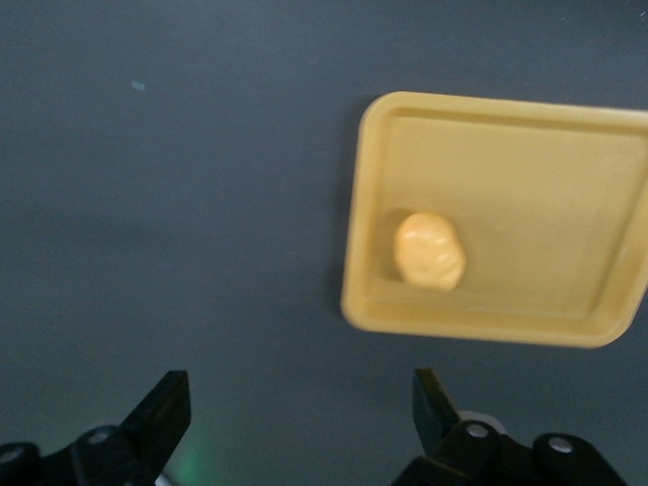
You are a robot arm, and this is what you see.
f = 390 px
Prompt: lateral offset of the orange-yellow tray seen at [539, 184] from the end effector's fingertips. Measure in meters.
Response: 0.236 m right.

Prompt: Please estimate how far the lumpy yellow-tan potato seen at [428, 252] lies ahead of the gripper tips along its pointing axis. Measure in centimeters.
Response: 25.0 cm.

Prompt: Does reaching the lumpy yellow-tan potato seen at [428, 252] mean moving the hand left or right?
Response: Right.

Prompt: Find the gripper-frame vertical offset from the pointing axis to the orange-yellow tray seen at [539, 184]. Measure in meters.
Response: 0.106 m up.

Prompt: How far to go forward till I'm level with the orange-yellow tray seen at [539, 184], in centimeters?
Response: 26.2 cm.

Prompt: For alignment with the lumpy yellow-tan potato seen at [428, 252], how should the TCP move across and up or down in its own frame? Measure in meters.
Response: 0.116 m right, then 0.035 m up.

